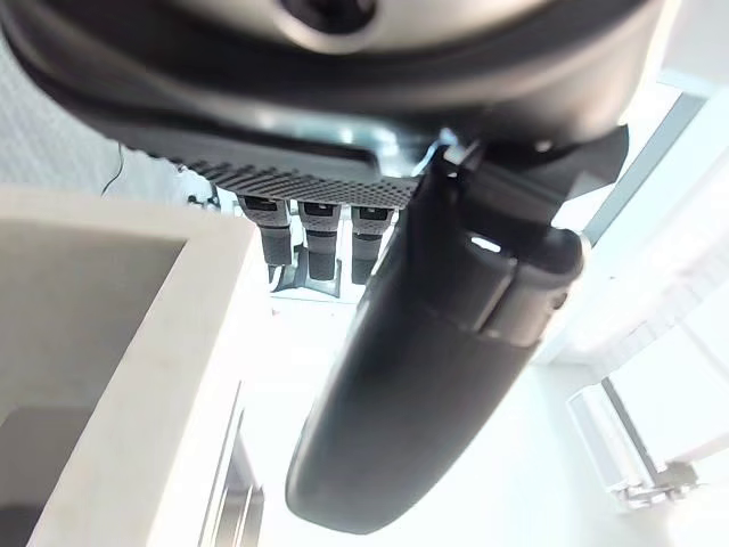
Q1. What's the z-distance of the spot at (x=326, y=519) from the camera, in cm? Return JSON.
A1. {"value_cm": 9.4}

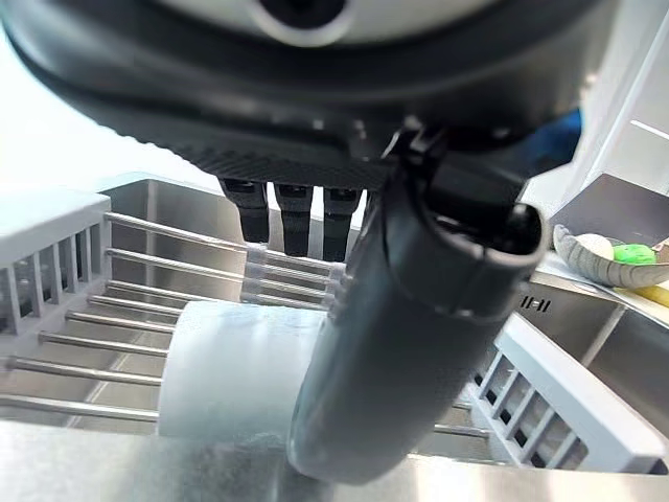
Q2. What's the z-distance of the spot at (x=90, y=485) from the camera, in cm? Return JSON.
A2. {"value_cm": 8.9}

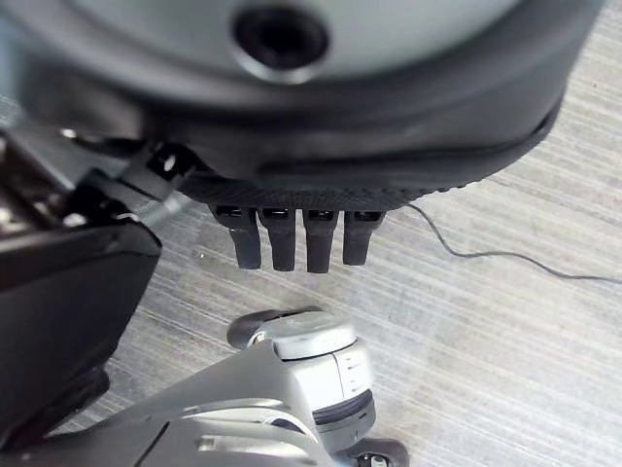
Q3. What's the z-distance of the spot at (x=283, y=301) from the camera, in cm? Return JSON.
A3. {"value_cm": 56.3}

